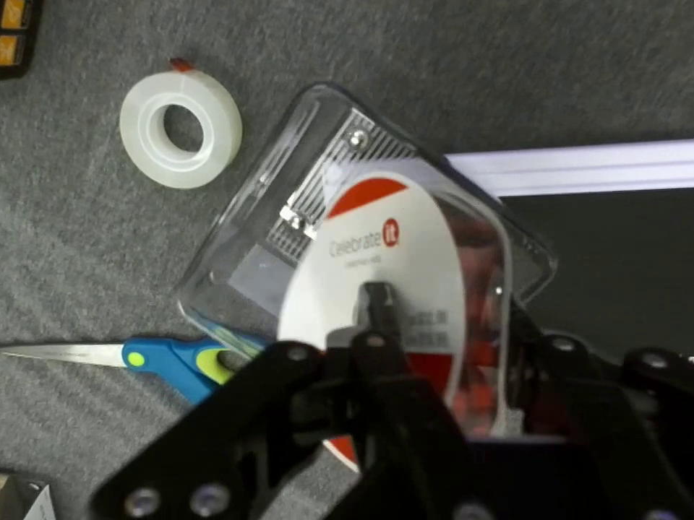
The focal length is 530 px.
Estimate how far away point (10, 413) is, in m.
0.367
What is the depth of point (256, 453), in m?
0.098
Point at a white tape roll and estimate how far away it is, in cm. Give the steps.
Pixel: (181, 168)
Opposite edges: (138, 168), (221, 85)
Apparent size = sqrt((221 - 138)^2 + (168 - 85)^2) = 117 px
Physical size ≈ 5.7 cm
Depth = focal length * physical size / apparent size = 530 * 5.7 / 117 = 25.8 cm
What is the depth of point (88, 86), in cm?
26.7
